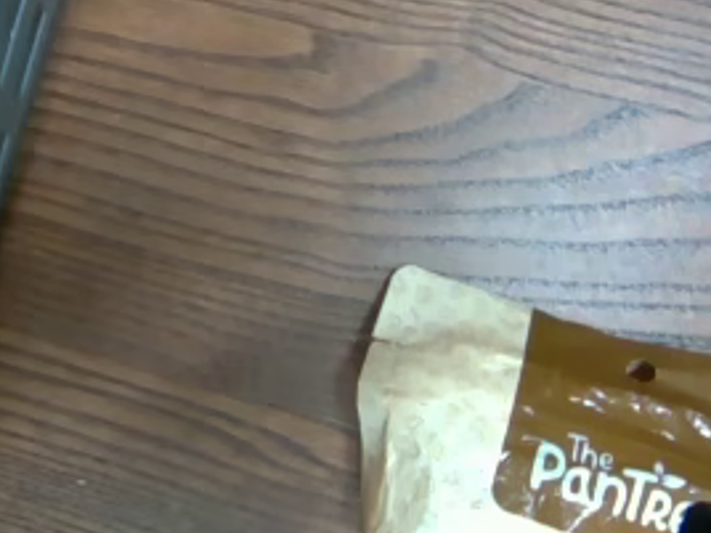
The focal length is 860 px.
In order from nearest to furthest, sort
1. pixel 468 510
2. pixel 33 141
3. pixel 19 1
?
pixel 19 1
pixel 468 510
pixel 33 141

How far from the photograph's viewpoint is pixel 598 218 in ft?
0.925

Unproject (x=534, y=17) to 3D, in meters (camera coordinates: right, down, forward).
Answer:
(0.054, -0.078, 0.280)

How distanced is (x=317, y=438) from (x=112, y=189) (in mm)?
106

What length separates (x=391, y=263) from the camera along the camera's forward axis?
0.921 feet

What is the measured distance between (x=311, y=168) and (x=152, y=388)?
8.9 cm

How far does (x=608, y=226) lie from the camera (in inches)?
11.11

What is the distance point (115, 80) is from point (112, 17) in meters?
0.021

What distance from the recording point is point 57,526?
0.923ft

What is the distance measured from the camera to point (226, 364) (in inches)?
11.05

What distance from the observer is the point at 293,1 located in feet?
0.910

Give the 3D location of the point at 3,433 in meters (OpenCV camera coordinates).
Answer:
(-0.119, 0.057, 0.280)

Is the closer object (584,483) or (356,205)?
(584,483)

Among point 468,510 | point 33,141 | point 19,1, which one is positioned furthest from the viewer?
point 33,141

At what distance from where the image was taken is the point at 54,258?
0.278 metres

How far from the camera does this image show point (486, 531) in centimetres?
25.0

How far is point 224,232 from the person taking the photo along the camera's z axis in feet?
0.916

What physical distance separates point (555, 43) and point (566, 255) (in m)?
0.066

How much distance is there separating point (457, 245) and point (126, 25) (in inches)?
5.10

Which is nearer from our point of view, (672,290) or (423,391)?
(423,391)

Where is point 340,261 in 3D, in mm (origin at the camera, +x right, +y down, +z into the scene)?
(-6, -2, 280)

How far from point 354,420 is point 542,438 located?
0.059 meters

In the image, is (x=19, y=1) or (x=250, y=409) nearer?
(x=19, y=1)
